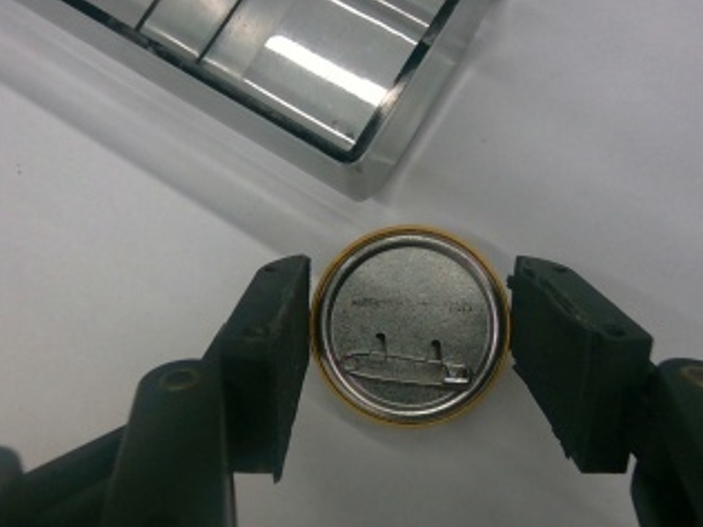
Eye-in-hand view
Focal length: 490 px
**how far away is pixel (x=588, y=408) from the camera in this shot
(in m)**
Depth: 0.069 m.

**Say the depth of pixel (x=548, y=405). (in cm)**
Close to 8.1 cm.

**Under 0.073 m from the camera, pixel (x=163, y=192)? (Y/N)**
N

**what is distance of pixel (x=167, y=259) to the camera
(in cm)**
It's 12.8 cm away.

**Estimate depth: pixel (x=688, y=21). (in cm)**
12.3 cm, roughly.

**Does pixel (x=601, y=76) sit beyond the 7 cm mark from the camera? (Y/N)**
Y

